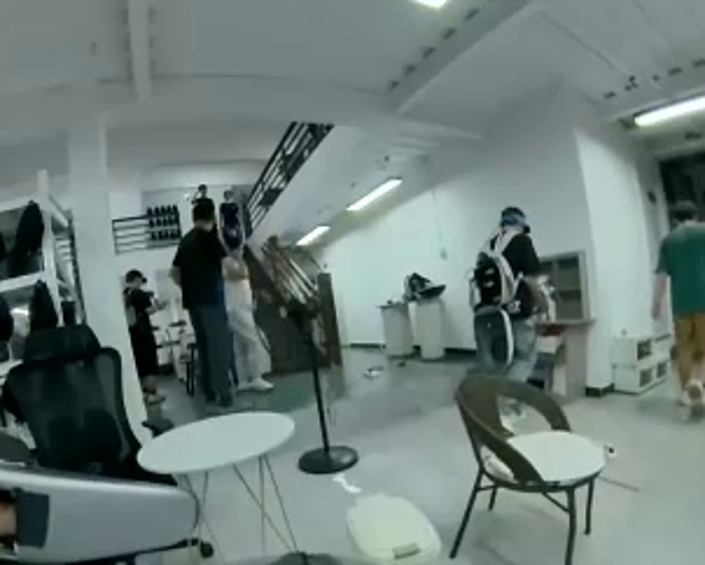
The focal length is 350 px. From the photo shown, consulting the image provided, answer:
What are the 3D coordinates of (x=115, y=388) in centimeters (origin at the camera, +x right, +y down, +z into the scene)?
(-107.7, 43.8, 133.7)

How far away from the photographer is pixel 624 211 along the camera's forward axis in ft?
10.452

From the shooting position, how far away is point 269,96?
2.698 meters

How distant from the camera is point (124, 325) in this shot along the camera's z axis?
1.988 metres

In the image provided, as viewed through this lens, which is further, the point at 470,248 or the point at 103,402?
the point at 470,248

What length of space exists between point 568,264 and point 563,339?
0.684 m

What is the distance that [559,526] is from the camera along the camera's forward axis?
116.7 centimetres

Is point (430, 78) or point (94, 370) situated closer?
point (94, 370)

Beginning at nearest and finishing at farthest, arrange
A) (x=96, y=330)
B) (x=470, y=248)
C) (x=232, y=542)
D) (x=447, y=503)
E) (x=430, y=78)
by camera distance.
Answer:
1. (x=232, y=542)
2. (x=447, y=503)
3. (x=96, y=330)
4. (x=430, y=78)
5. (x=470, y=248)

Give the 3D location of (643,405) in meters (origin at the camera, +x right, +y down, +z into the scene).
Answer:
(2.426, 0.855, 2.378)

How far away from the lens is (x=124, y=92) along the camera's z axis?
7.141 feet

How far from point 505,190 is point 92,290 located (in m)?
3.714

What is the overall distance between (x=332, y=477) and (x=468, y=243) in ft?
10.072

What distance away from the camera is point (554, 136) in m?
3.076

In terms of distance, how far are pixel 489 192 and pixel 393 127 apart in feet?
4.069

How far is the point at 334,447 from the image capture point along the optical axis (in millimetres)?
2265

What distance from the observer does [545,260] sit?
3.223m

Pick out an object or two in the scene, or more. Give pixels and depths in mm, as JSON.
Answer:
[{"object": "bin", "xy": [395, 531], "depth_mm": 759}]
